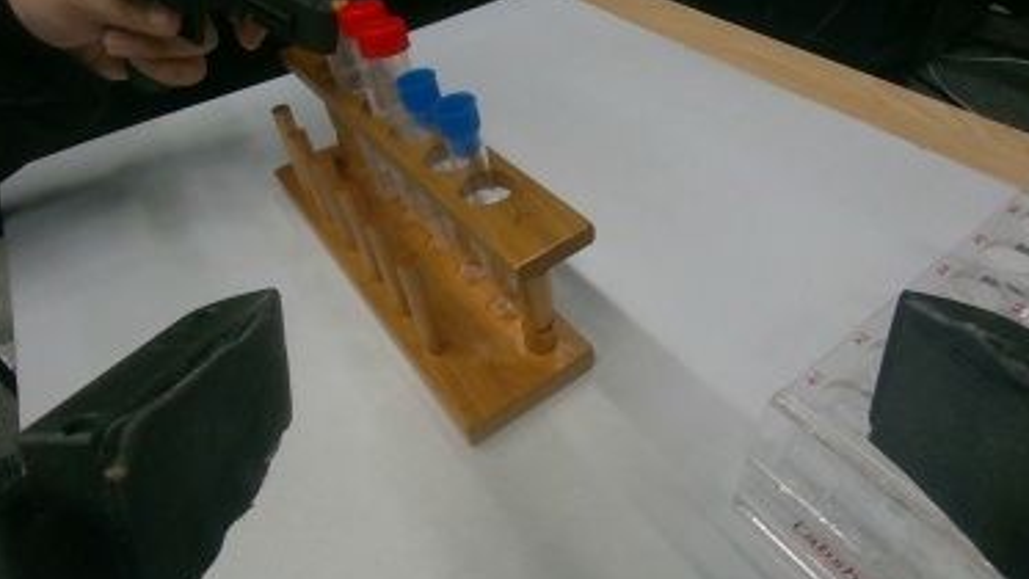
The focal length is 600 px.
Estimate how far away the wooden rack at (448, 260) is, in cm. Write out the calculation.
Real size ~ 17.3 cm
Edges: (357, 97), (565, 382)
Size in pixels = sqrt((565 - 357)**2 + (382 - 97)**2) = 353 px
Depth = focal length * real size / size in pixels = 600 * 17.3 / 353 = 29.4 cm
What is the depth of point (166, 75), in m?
0.323
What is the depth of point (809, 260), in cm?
31.3
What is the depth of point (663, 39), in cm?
50.8
